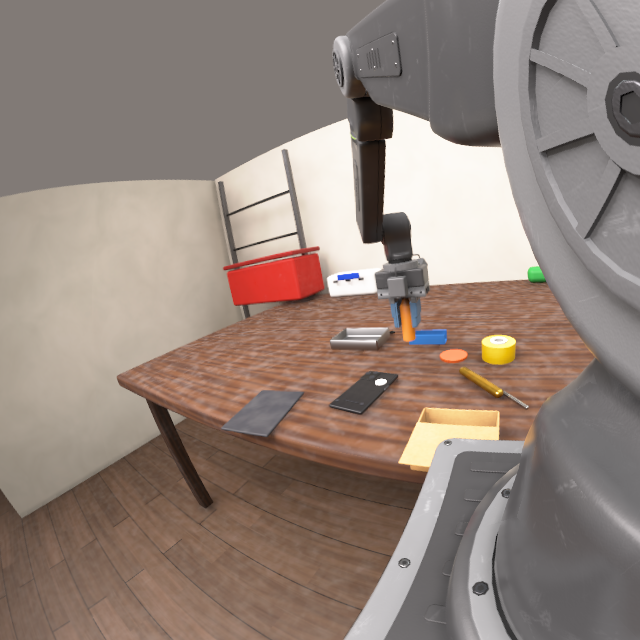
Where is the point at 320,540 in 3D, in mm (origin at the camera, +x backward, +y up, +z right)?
(-912, -863, 2)

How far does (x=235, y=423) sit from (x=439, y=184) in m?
1.609

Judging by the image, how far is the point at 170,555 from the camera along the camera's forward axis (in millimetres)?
836

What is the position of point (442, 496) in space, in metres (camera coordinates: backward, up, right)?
(-0.122, -0.091, 0.063)

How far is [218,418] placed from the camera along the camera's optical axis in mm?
570

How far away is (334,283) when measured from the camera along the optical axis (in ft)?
5.473

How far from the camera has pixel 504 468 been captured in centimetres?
12.2

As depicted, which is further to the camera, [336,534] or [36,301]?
[36,301]

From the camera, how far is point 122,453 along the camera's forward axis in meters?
1.576

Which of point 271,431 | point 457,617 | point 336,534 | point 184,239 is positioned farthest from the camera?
point 184,239

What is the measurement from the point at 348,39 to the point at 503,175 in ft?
5.071

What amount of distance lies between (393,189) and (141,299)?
185.9cm

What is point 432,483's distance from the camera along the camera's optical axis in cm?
13.3

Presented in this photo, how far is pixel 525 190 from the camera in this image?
46 millimetres

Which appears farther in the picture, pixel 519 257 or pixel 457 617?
pixel 519 257

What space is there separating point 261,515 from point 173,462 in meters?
0.792

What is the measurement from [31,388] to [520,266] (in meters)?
2.964

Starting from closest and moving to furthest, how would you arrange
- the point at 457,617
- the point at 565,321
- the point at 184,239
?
the point at 457,617, the point at 565,321, the point at 184,239

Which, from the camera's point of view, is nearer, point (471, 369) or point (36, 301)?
point (471, 369)

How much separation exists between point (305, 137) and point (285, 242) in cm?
80.8

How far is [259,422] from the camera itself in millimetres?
511

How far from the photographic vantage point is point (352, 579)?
713 mm

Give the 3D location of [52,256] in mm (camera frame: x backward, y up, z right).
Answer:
(-1238, 396, -1667)
